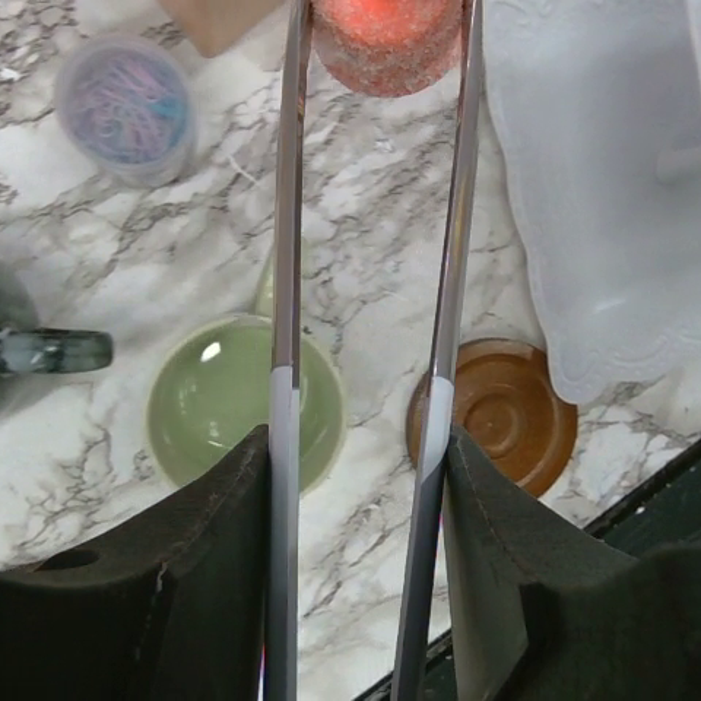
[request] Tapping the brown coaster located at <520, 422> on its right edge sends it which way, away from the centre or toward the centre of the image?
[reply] toward the centre
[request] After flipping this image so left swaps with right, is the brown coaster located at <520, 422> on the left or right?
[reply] left
